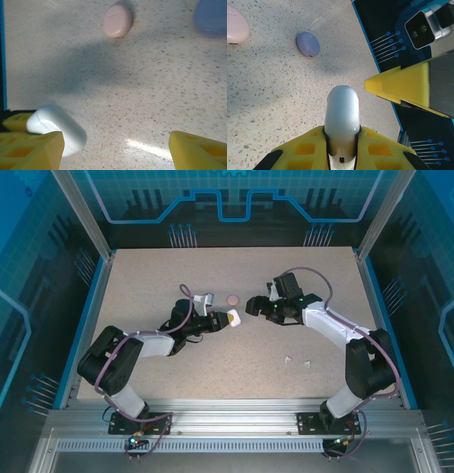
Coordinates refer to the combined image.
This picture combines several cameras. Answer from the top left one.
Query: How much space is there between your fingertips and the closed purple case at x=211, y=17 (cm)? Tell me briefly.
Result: Around 14.7 centimetres to the closed purple case at x=211, y=17.
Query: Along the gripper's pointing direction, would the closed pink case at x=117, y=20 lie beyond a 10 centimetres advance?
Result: Yes
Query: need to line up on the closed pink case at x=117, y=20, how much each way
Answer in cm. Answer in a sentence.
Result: Translate 0.4 centimetres to the right and 6.9 centimetres up.
